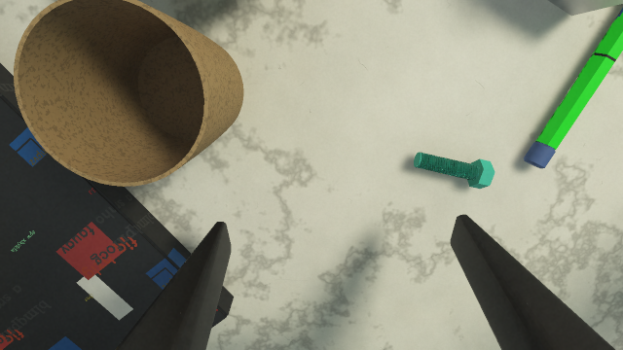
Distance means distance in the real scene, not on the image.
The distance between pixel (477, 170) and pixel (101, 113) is 6in.
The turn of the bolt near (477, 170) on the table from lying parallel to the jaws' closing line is 15 degrees.
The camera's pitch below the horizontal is 74 degrees.
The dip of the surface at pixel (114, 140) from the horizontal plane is 89 degrees.
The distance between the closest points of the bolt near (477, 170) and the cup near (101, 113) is 3in.
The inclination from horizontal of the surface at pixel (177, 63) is 0 degrees.
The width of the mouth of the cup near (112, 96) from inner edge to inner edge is 2in.
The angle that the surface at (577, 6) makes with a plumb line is 0 degrees.
